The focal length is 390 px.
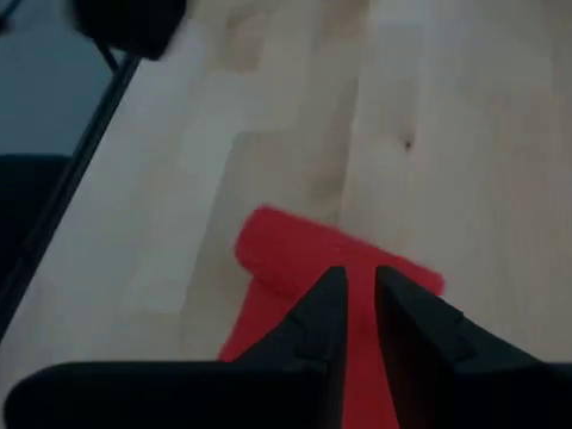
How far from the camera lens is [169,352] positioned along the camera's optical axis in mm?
224

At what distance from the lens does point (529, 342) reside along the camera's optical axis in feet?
0.571

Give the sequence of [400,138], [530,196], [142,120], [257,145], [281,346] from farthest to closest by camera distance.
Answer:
[142,120]
[257,145]
[400,138]
[530,196]
[281,346]

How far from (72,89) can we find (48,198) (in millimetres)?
135

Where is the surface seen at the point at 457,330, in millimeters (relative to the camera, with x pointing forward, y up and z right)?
(65, -20, 30)

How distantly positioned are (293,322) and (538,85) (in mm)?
259

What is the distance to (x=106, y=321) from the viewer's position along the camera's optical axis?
245 millimetres

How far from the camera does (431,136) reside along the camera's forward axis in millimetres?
244

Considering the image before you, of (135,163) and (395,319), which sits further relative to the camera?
(135,163)

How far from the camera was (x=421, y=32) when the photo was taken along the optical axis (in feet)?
0.958

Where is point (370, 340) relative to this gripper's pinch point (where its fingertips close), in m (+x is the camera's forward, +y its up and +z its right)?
(0.076, -0.042, 0.020)

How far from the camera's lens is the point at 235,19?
0.362 meters

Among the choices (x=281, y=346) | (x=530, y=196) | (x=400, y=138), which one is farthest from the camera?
(x=400, y=138)

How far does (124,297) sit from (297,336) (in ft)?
0.696

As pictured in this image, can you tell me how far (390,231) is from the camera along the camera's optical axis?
22.1 cm

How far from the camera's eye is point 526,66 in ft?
0.822

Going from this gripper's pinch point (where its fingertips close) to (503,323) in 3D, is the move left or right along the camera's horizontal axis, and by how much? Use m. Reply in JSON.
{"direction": "right", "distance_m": 0.087}

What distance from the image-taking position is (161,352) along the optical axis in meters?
0.225

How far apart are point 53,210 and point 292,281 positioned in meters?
0.208

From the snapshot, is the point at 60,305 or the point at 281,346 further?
the point at 60,305

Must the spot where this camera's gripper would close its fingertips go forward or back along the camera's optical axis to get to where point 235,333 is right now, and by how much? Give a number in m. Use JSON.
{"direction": "forward", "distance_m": 0.109}

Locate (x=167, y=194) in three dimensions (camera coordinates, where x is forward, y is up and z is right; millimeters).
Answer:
(280, 14, -82)

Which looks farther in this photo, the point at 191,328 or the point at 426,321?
the point at 191,328

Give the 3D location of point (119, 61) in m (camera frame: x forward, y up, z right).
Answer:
(0.381, 0.145, -0.156)

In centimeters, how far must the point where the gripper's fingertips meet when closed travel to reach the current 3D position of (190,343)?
14.7

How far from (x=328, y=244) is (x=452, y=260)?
0.069 metres

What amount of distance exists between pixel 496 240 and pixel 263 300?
0.133 meters
